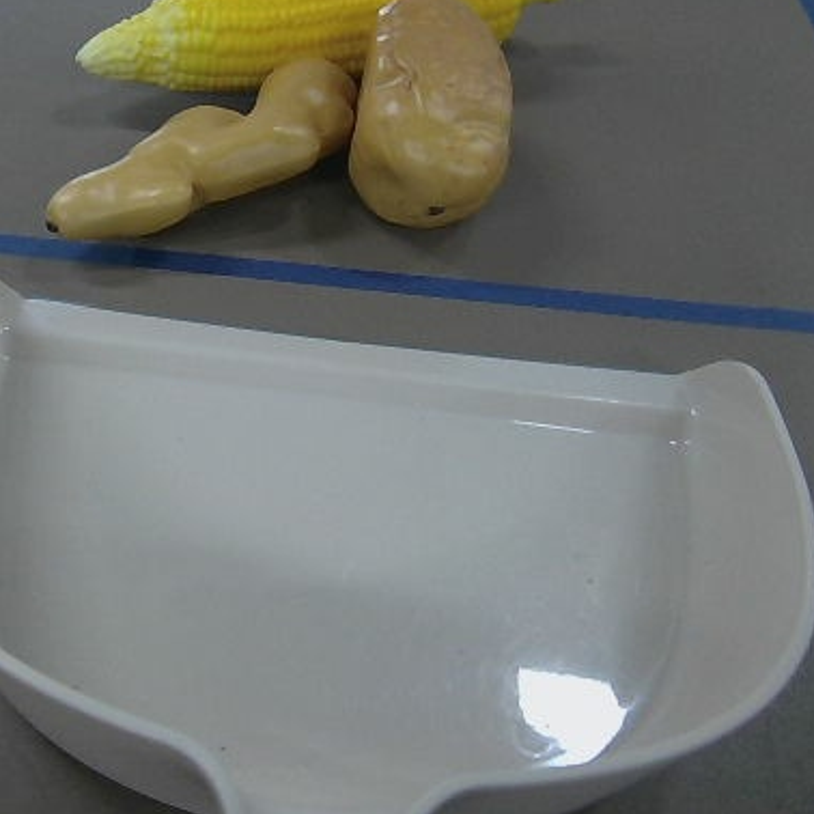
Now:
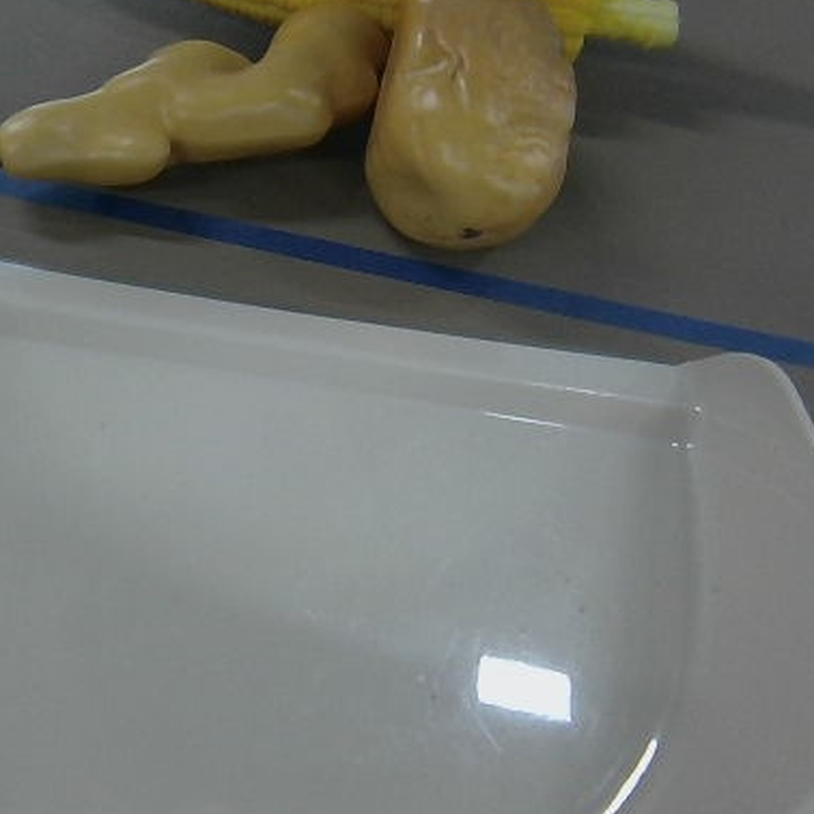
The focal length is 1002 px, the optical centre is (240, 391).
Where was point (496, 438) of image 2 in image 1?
[490, 413]
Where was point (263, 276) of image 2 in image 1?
[279, 302]
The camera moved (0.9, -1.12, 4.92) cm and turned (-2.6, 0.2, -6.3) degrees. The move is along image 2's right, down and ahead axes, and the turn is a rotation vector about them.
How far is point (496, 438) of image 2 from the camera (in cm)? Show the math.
Same point in image 1: (490, 413)
Lens distortion: small
Corrected for the turn = (490, 413) rotated by (2.6, -0.2, 6.3) degrees = (485, 395)
Shift in y = 395 − 438 = -43 px
Pixels from centre = 395 − 391 = 4 px
Depth = (focal length × move down − pixels from centre × move ahead) ÷ shift = (1002 × (-1.12) − 4 × 4.92) ÷ (-43) = (-1122.24 − 19.68) ÷ (-43) = -1141.92 ÷ (-43) = 26.6 cm
